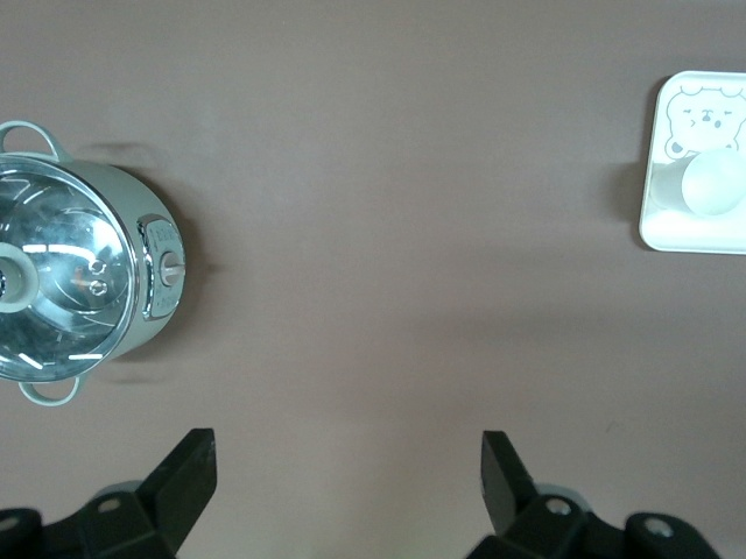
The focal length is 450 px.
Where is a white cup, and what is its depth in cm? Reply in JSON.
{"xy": [703, 185], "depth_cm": 49.8}
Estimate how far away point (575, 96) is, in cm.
56.3
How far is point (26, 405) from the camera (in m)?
0.638
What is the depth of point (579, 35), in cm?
55.1
